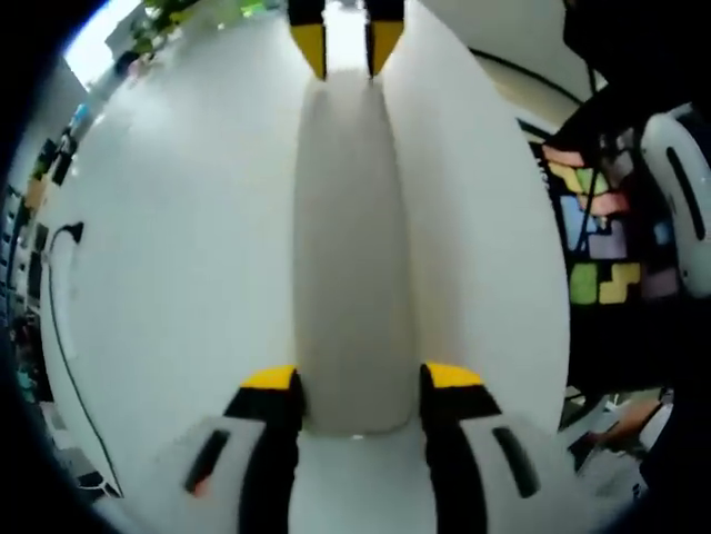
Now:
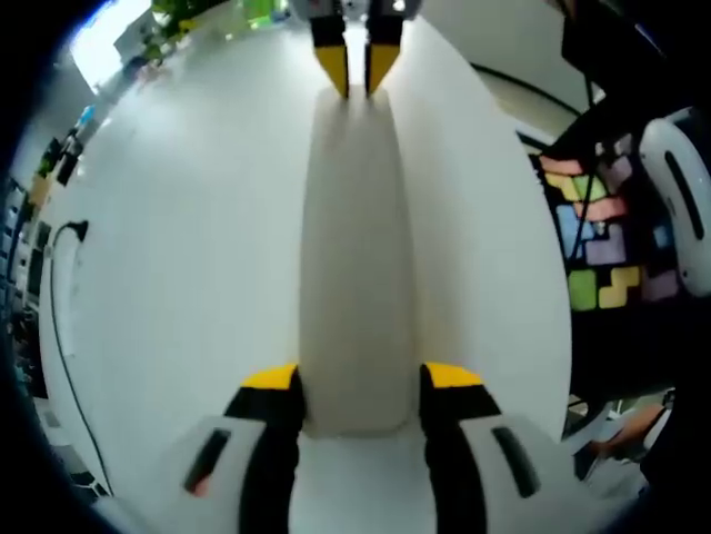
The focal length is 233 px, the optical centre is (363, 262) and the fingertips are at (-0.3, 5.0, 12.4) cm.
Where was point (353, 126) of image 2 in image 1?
[346, 116]
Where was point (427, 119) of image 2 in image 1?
[424, 108]
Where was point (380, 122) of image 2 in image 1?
[373, 111]
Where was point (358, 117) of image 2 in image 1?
[351, 107]
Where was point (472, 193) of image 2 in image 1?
[468, 184]
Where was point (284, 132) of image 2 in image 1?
[276, 124]
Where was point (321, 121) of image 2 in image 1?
[311, 111]
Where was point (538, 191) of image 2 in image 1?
[540, 181]
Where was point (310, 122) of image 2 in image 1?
[300, 112]
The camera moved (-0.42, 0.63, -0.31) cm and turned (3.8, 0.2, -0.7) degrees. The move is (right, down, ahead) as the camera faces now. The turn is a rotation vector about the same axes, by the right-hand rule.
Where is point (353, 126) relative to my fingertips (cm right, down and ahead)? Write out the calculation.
Match in image 1: (346, 116)
Lens distortion: too large to triangulate
Depth by eye ≈ 13.0 cm
Right of the camera ≈ -0.6 cm
Down from the camera ≈ -8.6 cm
From the fingertips = (right, down, depth) - fingertips = (-0.6, -8.6, 13.0) - (-0.3, 5.0, 12.4) = (-0.3, -13.6, 0.6) cm
Is that point where the fingertips would close? no
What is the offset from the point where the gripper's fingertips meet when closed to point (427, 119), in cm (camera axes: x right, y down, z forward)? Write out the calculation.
Match in image 1: (424, 108)
Lens distortion: too large to triangulate
Depth by eye ≈ 17.6 cm
Right of the camera ≈ 5.7 cm
Down from the camera ≈ -12.8 cm
From the fingertips = (right, down, depth) - fingertips = (5.7, -12.8, 17.6) - (-0.3, 5.0, 12.4) = (6.0, -17.8, 5.2) cm
Is that point where the fingertips would close? no
